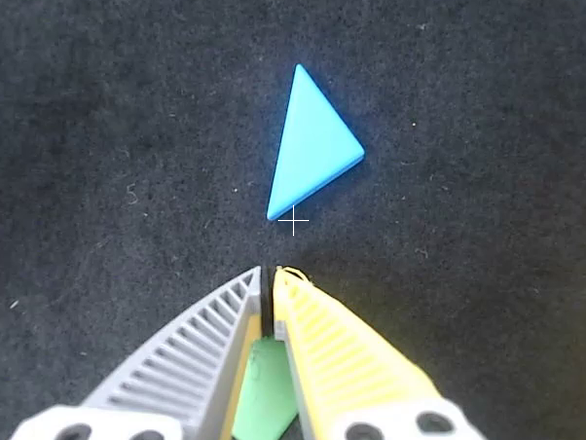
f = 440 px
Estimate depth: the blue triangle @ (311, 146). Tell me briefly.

About 12.6 cm from the camera.

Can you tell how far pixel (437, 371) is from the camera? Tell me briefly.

Roughly 12.9 cm.

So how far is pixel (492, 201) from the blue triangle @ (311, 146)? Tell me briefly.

About 5.5 cm.

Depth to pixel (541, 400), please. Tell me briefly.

About 12.6 cm from the camera.

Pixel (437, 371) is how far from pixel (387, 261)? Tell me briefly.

Close to 3.4 cm.

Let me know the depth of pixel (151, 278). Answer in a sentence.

It's about 13.6 cm away.

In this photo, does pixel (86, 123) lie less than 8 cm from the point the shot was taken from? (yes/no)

no

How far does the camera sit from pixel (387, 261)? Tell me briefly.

Somewhere near 13.1 cm.

